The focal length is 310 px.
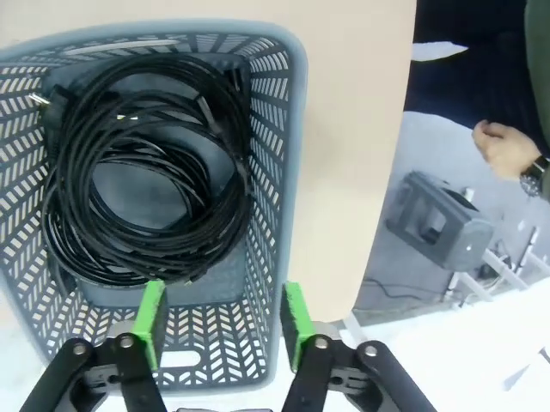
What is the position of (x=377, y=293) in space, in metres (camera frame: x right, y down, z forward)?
(0.583, 0.453, 1.678)

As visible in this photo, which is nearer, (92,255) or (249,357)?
(92,255)

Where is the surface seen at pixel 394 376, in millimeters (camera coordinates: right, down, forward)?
(38, 52, 86)

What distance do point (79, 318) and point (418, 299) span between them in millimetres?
1941

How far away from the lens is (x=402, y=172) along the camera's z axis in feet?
4.435

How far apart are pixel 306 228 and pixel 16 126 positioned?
1.016 feet

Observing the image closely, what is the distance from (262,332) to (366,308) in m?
1.596

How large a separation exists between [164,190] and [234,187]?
0.242 ft

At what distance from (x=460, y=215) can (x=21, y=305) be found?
53.30 inches

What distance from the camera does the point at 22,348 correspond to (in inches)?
13.33

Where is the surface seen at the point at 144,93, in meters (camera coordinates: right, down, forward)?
(-0.102, -0.095, 0.220)

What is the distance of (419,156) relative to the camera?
4.375 ft

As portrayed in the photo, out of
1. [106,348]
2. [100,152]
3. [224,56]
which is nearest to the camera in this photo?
[106,348]

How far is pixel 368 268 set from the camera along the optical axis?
1.565 meters

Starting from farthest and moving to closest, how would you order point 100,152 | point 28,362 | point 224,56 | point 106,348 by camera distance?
point 28,362, point 224,56, point 100,152, point 106,348

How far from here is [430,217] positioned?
1.471 meters

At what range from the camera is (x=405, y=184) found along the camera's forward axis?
1.386m

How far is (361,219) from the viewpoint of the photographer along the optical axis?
1.197 ft

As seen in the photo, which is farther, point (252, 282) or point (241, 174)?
point (252, 282)

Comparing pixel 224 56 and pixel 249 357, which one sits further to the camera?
pixel 249 357

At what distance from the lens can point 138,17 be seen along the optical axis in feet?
0.717

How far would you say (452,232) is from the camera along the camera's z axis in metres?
1.150

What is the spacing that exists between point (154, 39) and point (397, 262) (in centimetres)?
166.4
